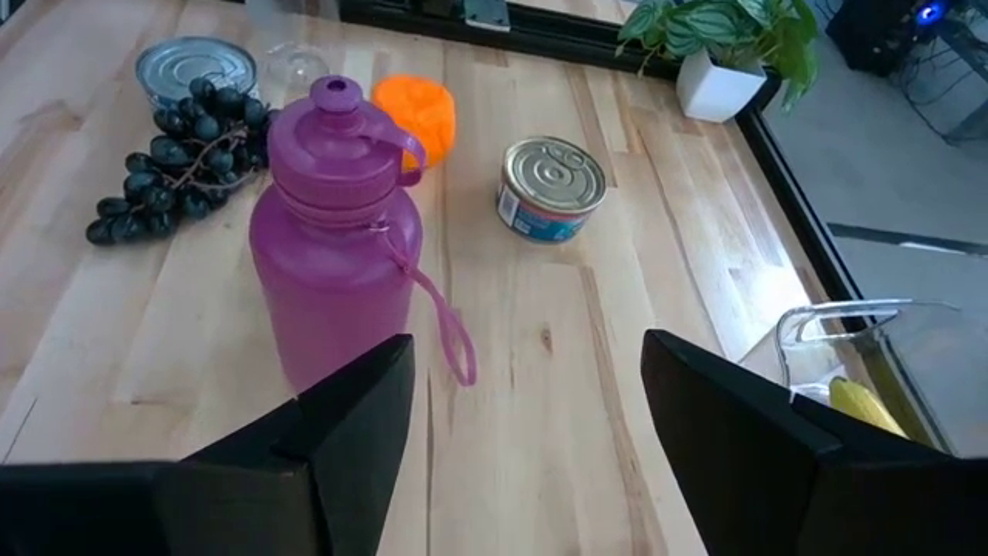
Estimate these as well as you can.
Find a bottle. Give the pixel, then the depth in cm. (332,255), 19.5 centimeters
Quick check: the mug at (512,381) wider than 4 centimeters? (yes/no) The camera can't see the mug from here.
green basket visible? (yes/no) no
